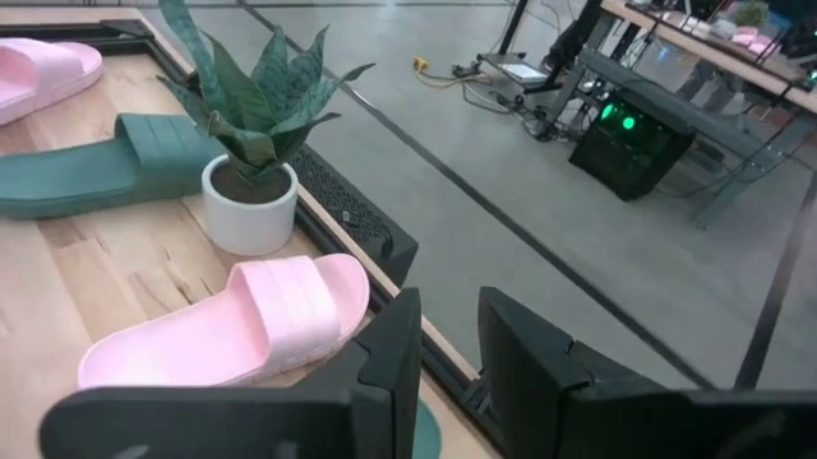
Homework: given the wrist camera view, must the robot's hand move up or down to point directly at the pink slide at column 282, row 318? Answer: down
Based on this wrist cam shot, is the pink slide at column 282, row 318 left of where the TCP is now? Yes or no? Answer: yes
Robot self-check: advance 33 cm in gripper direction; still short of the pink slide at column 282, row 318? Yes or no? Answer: no
